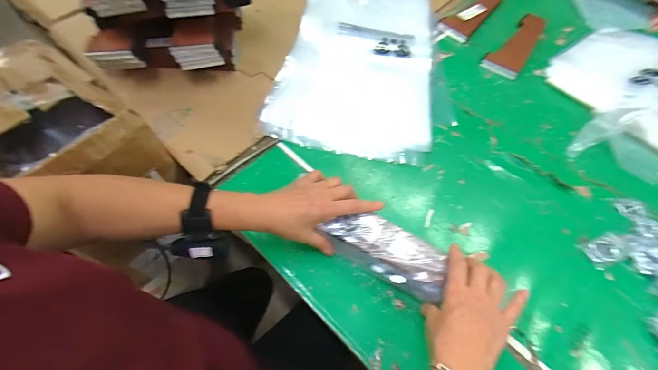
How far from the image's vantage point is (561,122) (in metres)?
0.643

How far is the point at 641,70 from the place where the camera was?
2.213 ft

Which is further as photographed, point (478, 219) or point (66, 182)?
point (478, 219)

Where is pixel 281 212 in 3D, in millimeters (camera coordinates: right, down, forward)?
(-62, 36, 437)

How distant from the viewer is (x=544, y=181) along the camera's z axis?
0.565 m

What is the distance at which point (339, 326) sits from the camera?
44.6 centimetres

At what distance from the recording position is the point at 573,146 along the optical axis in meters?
0.595

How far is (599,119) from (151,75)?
0.874m

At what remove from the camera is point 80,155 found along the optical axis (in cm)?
44.8

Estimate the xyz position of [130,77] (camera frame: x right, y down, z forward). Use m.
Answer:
(-0.414, -0.223, 0.696)

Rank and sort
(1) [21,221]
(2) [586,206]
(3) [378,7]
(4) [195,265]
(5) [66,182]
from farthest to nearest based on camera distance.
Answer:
(4) [195,265], (3) [378,7], (2) [586,206], (5) [66,182], (1) [21,221]

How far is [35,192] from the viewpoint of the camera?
0.326 metres

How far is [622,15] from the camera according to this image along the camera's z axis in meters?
0.792

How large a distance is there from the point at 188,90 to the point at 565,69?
78.9 cm

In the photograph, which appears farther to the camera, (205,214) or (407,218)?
(407,218)

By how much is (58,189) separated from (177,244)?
140mm

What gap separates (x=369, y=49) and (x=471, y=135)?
0.965 ft

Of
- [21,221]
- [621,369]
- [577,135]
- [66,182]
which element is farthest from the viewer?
[577,135]

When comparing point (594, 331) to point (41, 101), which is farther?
point (41, 101)

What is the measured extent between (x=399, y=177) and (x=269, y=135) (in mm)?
245

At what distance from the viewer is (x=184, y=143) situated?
0.601 m

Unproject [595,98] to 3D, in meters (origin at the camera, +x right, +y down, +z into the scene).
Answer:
(0.518, -0.169, 0.652)

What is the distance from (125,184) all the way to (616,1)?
3.689 ft
